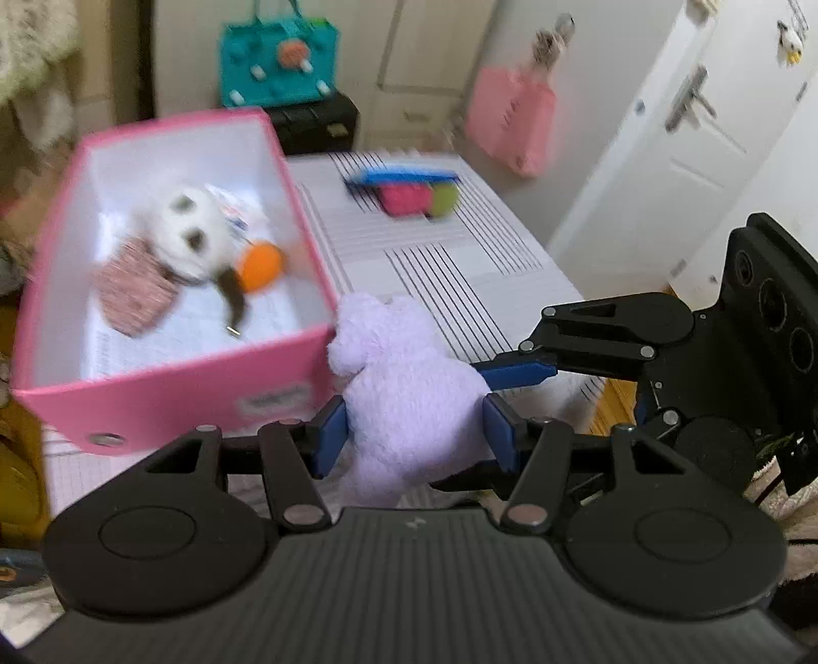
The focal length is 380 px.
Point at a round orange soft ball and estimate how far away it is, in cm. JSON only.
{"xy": [261, 266], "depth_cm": 31.7}
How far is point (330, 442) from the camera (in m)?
0.122
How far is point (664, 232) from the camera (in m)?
1.201
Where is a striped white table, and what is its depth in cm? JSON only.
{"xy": [460, 266], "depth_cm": 43.0}
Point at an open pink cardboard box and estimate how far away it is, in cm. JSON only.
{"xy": [169, 404], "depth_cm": 18.4}
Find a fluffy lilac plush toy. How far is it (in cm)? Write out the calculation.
Pixel: (409, 378)
Endpoints: (345, 402), (489, 390)
Apparent size = sqrt((489 - 345)^2 + (402 - 390)^2) = 144 px
Physical size: about 5.9 cm
Distance from the camera = focal length * physical size / apparent size = 380 * 5.9 / 144 = 15.6 cm
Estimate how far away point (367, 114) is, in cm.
117.1
